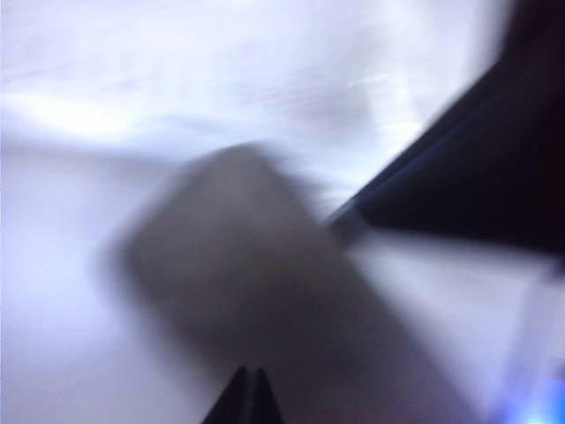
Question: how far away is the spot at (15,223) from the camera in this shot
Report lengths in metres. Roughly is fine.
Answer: 0.14m, roughly.

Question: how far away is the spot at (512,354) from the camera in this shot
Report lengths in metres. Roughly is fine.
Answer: 0.18m, roughly.

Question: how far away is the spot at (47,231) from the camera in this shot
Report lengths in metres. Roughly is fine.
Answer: 0.14m, roughly.

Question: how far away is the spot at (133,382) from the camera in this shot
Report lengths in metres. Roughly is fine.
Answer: 0.14m, roughly.

